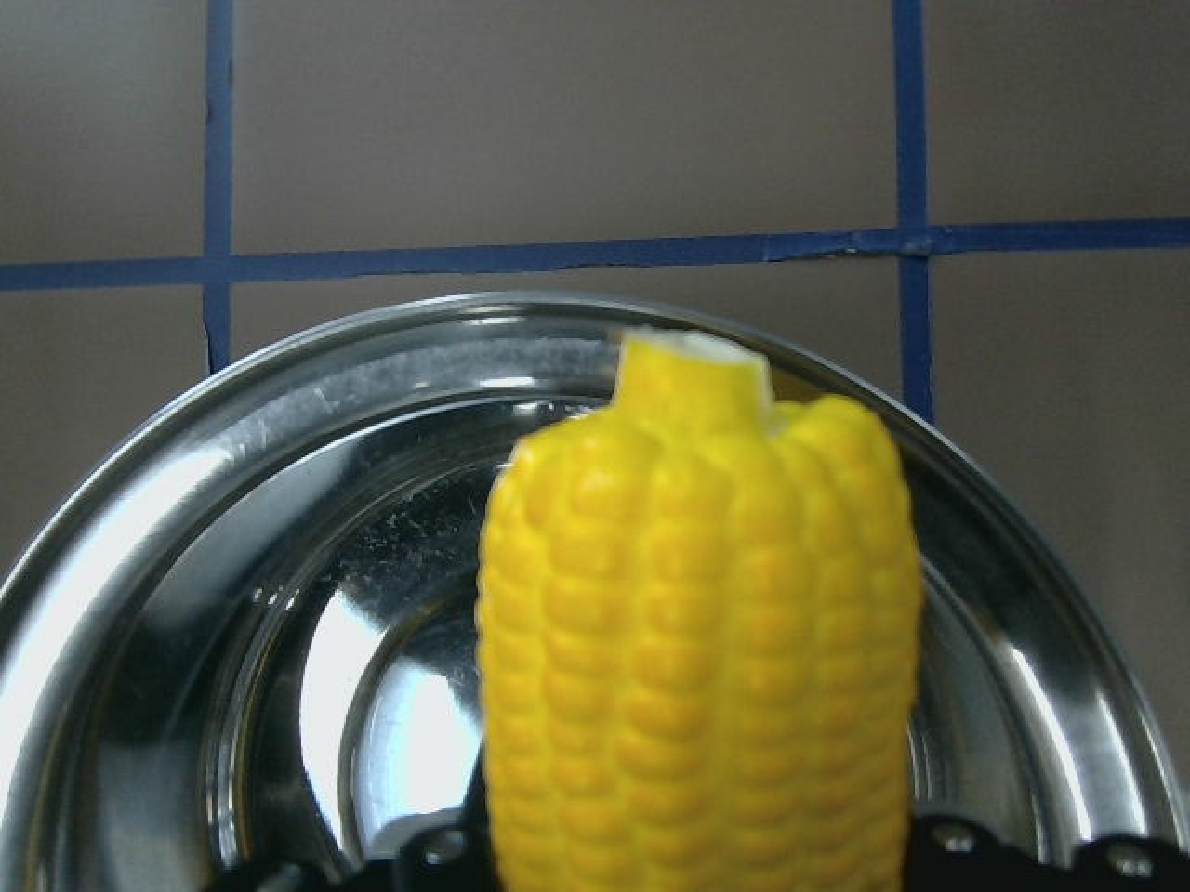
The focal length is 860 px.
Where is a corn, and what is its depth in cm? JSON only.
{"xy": [700, 604], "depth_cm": 10.3}
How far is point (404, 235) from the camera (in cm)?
30.1
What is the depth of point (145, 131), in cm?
30.8
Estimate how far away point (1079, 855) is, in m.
0.111
